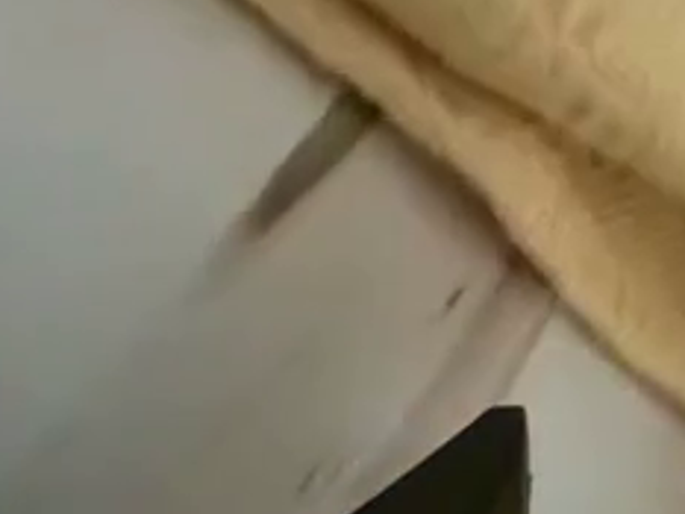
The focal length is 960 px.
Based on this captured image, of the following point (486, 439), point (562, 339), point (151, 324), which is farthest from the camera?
point (562, 339)

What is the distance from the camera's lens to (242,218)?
5.00 inches

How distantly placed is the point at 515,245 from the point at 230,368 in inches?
2.08

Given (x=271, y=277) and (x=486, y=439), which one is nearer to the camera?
(x=486, y=439)

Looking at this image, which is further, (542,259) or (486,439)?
(542,259)

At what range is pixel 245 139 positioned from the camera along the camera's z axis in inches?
5.08

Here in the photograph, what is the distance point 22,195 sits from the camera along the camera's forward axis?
4.44 inches

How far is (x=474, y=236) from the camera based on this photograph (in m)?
0.148

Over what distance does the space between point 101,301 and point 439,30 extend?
0.176ft

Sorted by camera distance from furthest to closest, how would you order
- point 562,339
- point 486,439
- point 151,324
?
point 562,339, point 151,324, point 486,439

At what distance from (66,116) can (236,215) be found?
2.3 cm

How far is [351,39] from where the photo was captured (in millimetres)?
130

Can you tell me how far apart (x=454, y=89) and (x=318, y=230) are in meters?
0.028

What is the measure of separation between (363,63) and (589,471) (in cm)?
7.7

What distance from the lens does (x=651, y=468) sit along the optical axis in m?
0.164

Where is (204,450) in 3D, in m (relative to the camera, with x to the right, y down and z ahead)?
(-0.016, 0.023, 0.119)

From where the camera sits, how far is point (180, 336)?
0.120 meters

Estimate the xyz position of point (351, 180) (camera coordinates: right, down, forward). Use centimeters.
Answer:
(0.2, -1.1, 13.7)

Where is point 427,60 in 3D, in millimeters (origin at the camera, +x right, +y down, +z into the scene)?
(12, -27, 134)

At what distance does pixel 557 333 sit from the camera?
154mm

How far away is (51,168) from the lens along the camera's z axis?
0.377 feet

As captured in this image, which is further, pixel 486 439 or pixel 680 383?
pixel 680 383
